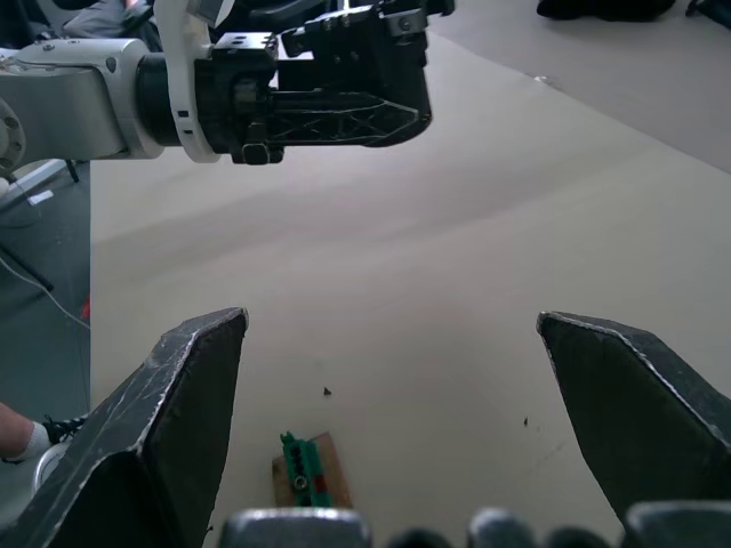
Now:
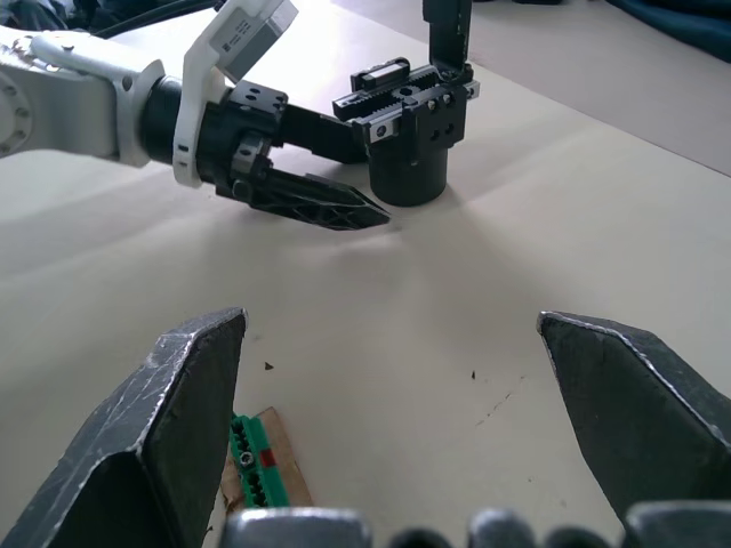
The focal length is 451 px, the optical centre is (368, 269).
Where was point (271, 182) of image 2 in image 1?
moved
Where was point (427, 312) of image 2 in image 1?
[483, 350]
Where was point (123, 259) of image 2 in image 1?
[202, 276]
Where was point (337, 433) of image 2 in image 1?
[386, 465]
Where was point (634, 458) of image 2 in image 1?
on the gripper
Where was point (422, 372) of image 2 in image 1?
[473, 413]
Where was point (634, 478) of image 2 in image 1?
on the gripper
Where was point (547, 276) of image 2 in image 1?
hidden
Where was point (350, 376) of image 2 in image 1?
[402, 409]
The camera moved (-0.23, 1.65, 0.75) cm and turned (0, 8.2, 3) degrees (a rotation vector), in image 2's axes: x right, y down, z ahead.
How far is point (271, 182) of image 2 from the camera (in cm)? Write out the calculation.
In image 1: it moved, so can't triangulate
Depth ≈ 23.3 cm
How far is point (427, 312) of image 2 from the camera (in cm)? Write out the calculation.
In image 1: (483, 350)
Lens distortion: small
Without the rotation = (483, 350) rotated by (0, -8.2, -3) degrees = (420, 344)
Parallax in y = 344 - 312 = 32 px
Pixels from centre = 344 - 269 = 75 px
Depth = (focal length × move down - pixels from centre × move ahead) / parallax = (451 × 1.65 - 75 × 0.75) / 32 = (744.15 - 56.25) / 32 = 687.9 / 32 = 21.5 cm
